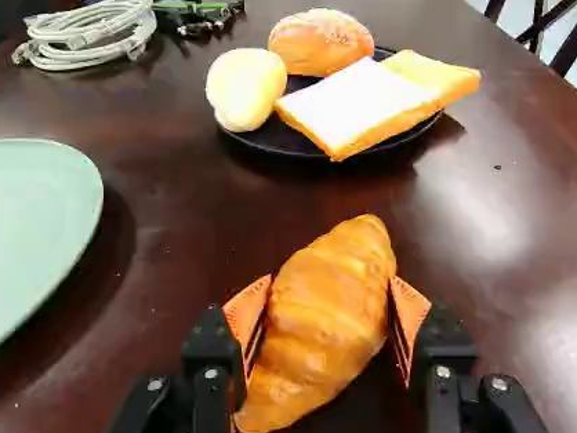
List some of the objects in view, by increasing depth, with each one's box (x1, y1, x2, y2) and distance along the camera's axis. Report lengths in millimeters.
1. round bread bun: [206, 48, 287, 132], 297 mm
2. black plate: [219, 47, 442, 160], 310 mm
3. round bread bun: [268, 8, 374, 77], 342 mm

